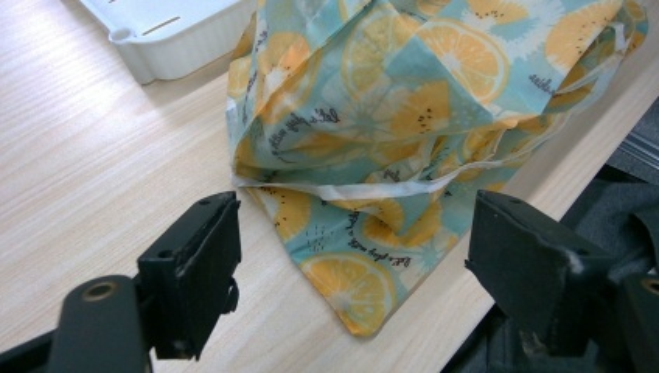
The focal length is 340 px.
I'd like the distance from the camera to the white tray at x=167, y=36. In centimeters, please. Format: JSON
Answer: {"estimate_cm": 21.7}
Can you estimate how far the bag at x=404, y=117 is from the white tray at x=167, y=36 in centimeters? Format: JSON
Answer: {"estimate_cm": 17.9}
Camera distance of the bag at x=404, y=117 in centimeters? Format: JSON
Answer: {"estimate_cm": 12.2}
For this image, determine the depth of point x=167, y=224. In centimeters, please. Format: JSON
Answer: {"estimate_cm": 19.1}
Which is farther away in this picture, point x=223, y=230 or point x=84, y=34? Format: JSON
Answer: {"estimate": "point x=84, y=34"}
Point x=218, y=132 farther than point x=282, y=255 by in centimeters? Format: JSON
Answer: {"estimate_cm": 4.2}
